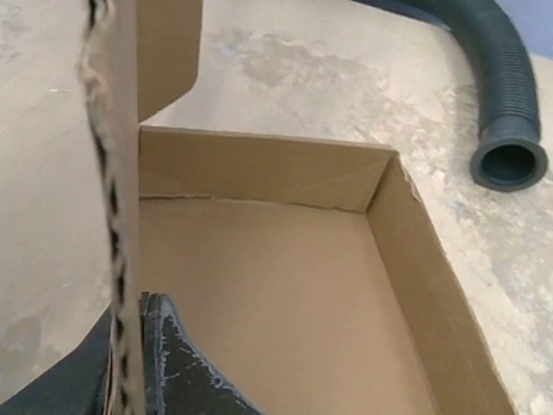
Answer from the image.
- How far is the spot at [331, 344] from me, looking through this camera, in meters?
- Its depth is about 0.401 meters.
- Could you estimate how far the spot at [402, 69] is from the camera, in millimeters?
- The camera is 612 millimeters from the spot at [402, 69].
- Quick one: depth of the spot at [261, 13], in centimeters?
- 64.3 centimeters or so.
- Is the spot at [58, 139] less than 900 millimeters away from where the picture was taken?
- yes
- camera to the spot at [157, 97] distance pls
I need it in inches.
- Depth: 15.0 inches.
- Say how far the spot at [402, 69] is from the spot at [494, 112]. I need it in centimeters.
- Roughly 12.0 centimeters.
